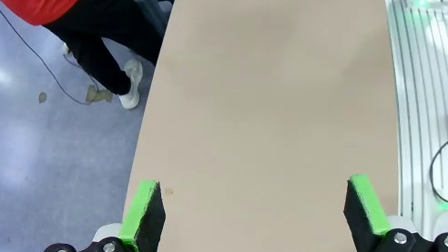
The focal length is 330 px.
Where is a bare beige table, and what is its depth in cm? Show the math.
Position in the image: (272, 81)
Endpoints: (144, 112), (396, 112)
Size in pixels = 396 - 144 = 252 px
True size ≈ 60.0 cm
Distance from the camera = focal length * true size / size in pixels = 330 * 60.0 / 252 = 78.6 cm
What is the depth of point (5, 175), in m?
1.721
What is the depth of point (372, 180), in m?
0.657
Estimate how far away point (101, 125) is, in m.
1.792
